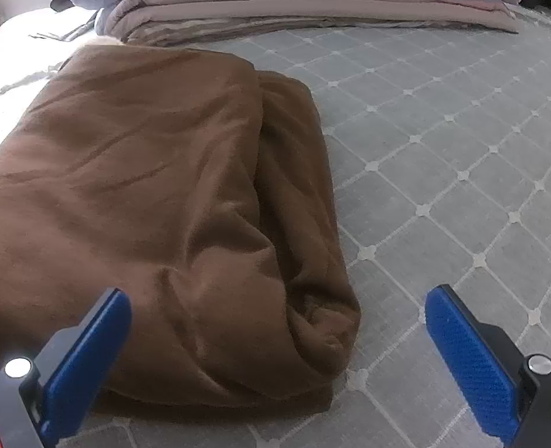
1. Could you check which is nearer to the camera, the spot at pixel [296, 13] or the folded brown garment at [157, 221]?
That's the folded brown garment at [157, 221].
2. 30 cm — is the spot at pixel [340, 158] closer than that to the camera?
no
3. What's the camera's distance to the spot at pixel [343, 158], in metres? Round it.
About 0.36 m from the camera.
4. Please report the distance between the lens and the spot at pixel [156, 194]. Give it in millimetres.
241 mm, roughly.
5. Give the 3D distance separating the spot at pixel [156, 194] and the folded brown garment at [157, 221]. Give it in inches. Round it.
Roughly 1 in in a straight line.
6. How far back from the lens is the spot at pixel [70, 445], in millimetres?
183 mm, roughly.
